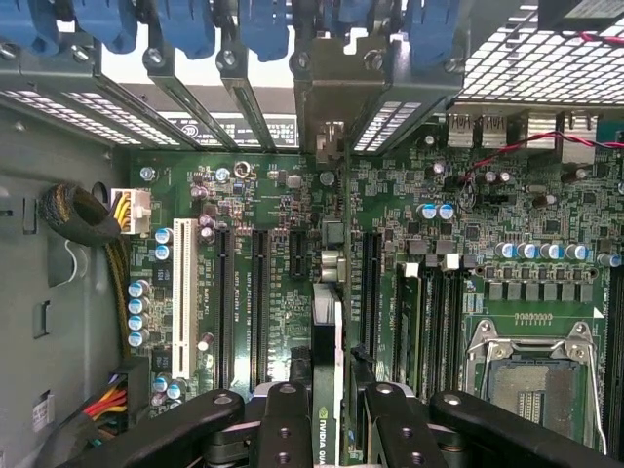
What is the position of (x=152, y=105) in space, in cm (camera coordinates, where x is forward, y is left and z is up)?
(13.6, 5.7, 4.7)

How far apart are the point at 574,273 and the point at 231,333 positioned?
199mm

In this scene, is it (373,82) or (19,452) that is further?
(19,452)

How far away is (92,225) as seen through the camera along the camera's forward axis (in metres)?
0.165

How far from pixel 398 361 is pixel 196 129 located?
163 millimetres

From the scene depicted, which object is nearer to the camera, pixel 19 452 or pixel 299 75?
pixel 299 75

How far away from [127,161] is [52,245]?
7.1 cm

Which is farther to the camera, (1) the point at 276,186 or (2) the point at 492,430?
(1) the point at 276,186

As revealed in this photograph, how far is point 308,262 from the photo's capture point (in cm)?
21.7

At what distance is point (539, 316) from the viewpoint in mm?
219

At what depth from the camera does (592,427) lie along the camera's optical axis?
0.221 m

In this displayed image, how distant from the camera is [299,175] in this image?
21.6 centimetres

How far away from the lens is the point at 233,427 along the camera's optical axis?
3.63 inches

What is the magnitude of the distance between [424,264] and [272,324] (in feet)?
0.296

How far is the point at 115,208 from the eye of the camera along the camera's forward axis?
0.189 meters

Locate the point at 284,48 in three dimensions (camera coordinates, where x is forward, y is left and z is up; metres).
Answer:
(0.101, 0.007, 0.050)

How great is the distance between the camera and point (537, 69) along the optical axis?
5.60 inches

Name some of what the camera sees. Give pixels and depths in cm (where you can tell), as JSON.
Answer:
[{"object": "empty processor socket", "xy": [531, 375], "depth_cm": 21.9}, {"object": "gpu", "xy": [326, 340]}, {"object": "green motherboard", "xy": [245, 224], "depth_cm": 21.6}]
